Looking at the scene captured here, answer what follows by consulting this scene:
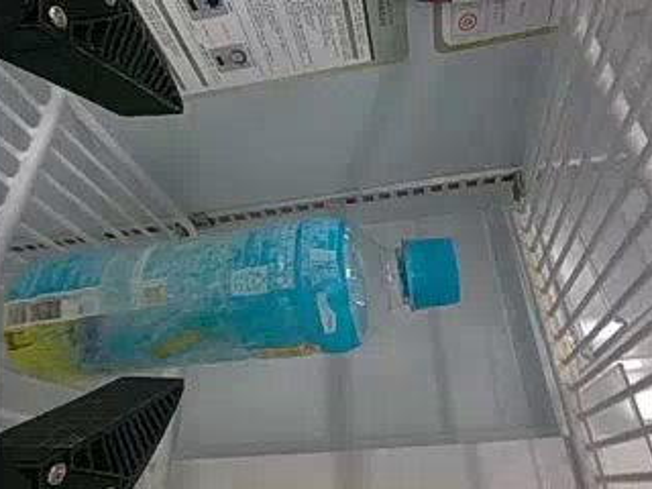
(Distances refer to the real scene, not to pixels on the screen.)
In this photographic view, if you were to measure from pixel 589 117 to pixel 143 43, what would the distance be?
0.639 ft

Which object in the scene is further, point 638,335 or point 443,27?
point 443,27

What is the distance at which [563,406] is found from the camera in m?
0.280

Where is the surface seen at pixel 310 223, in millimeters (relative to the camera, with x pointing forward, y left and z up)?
(191, 6, 9)

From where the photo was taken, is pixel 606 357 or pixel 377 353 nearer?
pixel 606 357

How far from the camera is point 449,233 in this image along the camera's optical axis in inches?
14.63

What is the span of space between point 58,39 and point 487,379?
314 millimetres

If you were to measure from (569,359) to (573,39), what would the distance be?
186mm

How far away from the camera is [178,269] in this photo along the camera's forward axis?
19.1cm

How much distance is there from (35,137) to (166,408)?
171mm

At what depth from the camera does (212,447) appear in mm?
337

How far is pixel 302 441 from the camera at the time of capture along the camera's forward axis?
32.8cm

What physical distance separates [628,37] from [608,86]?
20mm

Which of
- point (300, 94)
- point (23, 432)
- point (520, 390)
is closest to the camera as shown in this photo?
point (23, 432)

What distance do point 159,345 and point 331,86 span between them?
178 mm

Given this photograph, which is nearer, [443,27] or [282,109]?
[443,27]

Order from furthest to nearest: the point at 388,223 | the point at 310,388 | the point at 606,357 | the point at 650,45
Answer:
the point at 388,223 → the point at 310,388 → the point at 606,357 → the point at 650,45

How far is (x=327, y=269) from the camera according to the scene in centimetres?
17.6

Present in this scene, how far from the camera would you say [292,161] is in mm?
331

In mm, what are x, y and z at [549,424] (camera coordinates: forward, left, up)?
(293, -151, -123)

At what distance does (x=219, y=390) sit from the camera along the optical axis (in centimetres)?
35.7

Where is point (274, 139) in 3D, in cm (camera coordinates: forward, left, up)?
(31.2, 3.6, 7.4)

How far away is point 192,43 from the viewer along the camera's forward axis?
0.246 m
